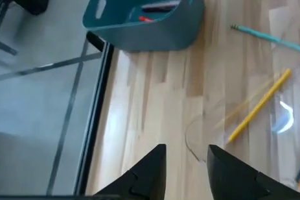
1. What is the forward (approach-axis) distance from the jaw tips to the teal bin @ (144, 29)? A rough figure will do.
Roughly 37 centimetres
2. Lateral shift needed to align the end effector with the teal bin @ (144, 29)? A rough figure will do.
Left: 7 centimetres
